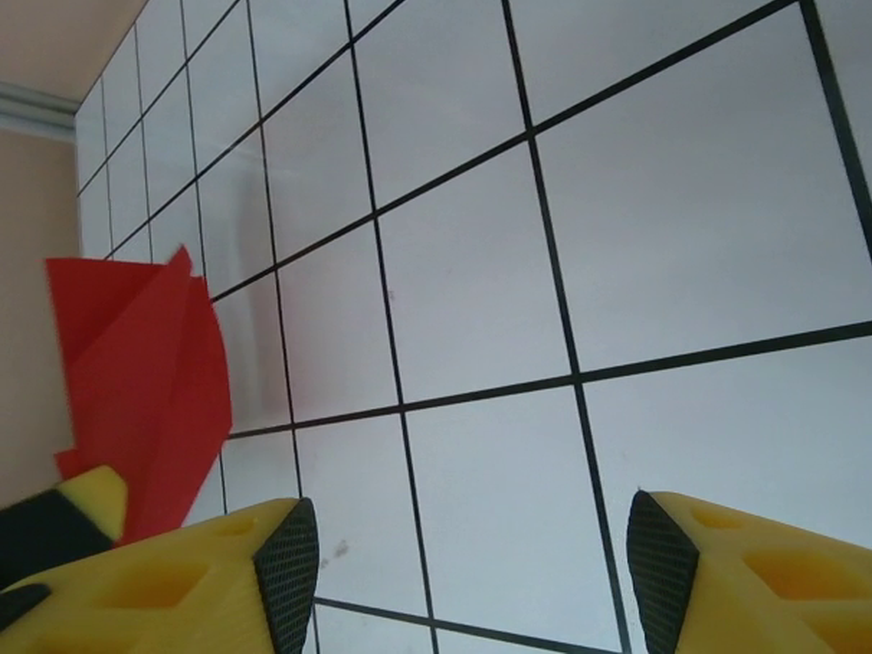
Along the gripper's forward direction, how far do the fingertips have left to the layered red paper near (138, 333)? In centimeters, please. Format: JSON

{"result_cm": 17.5}

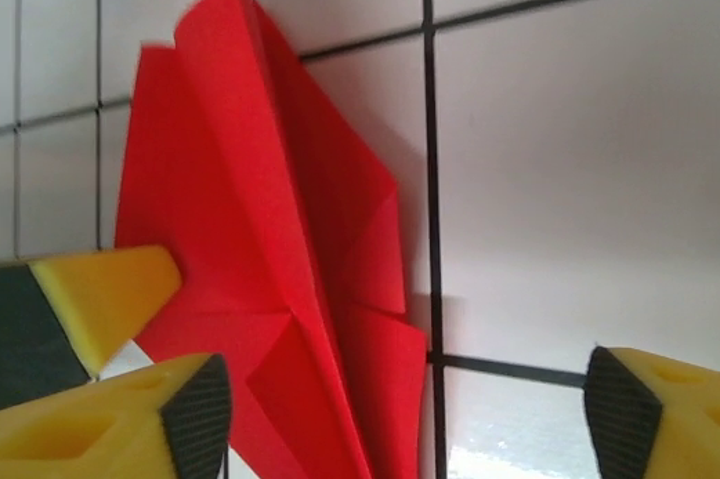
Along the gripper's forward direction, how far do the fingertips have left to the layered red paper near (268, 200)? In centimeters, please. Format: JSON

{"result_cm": 7.9}

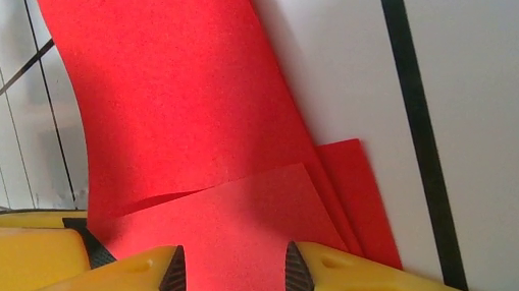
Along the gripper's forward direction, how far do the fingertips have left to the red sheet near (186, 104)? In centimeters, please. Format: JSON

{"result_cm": 3.2}

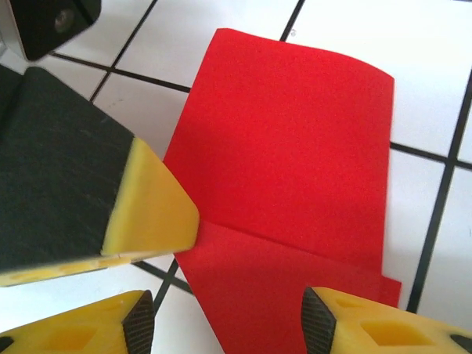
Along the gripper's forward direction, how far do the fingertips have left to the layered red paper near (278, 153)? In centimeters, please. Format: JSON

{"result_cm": 8.2}

